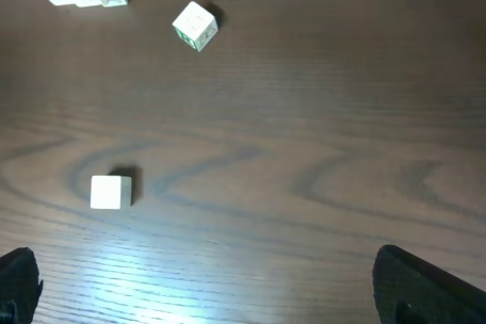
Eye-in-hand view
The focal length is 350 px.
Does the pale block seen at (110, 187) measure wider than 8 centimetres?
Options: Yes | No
No
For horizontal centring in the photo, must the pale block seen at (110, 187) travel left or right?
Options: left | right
right
